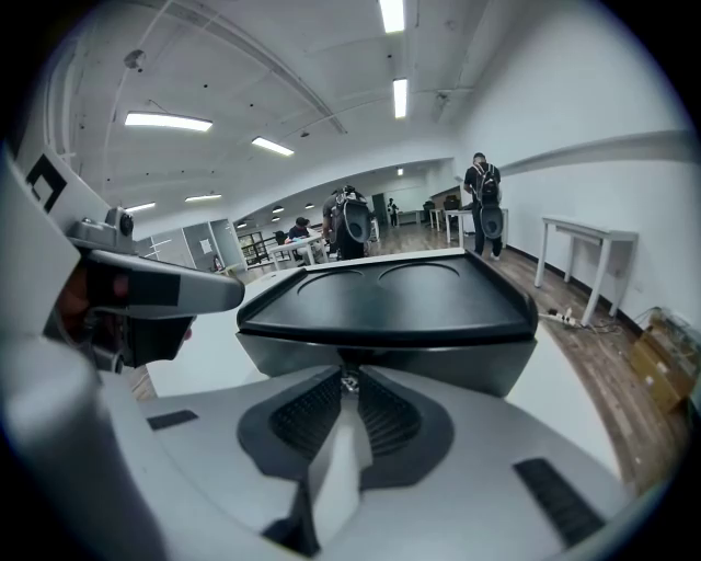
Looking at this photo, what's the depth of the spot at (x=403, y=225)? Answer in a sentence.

As far as I can tell, the spot at (x=403, y=225) is 545 cm from the camera.

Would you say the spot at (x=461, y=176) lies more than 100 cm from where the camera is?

Yes

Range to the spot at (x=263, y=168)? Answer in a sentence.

In camera coordinates, the spot at (x=263, y=168) has a depth of 392 cm.

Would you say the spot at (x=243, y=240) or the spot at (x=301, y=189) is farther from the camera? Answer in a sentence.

Of the pair the spot at (x=243, y=240) and the spot at (x=301, y=189), the one farther out is the spot at (x=243, y=240).

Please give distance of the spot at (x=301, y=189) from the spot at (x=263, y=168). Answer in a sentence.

The real-world distance between the spot at (x=301, y=189) and the spot at (x=263, y=168) is approximately 140 cm.

